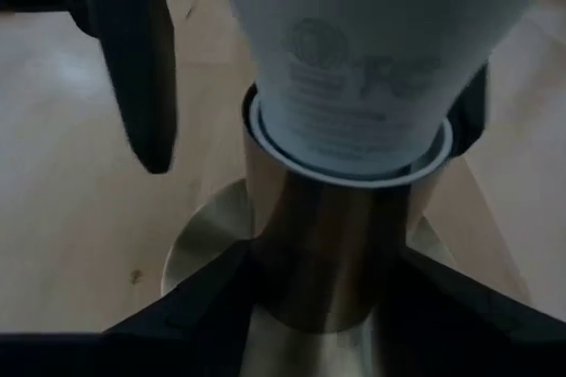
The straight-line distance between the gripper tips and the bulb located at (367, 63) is 7.3 centimetres.
